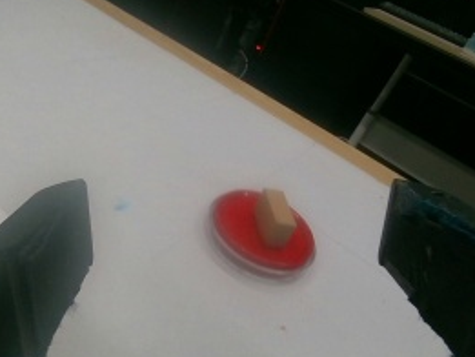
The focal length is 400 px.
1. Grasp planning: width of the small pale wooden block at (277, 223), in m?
0.026
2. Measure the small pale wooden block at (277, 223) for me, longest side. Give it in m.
0.038
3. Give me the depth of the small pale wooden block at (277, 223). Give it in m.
0.248
